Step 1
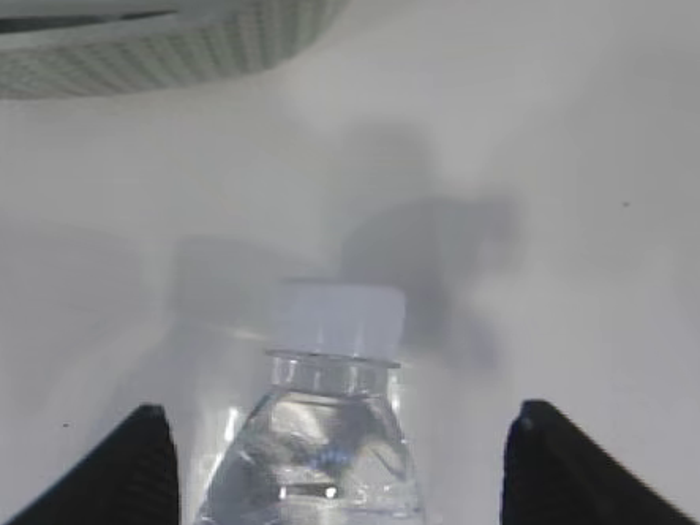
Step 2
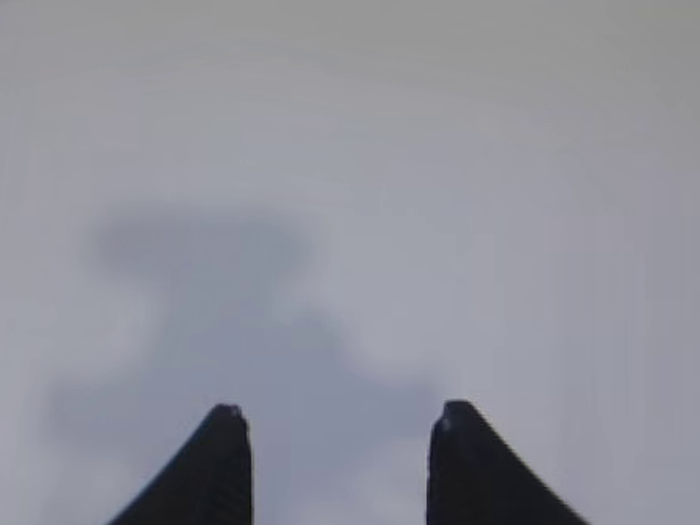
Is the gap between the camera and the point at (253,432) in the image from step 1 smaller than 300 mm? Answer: yes
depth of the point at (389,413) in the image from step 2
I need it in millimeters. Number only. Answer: 346
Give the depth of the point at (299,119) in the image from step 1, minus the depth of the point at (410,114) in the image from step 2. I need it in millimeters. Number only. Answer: -177
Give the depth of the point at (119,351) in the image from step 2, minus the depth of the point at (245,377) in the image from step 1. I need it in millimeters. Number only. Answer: 136
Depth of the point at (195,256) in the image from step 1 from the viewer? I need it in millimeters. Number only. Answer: 219
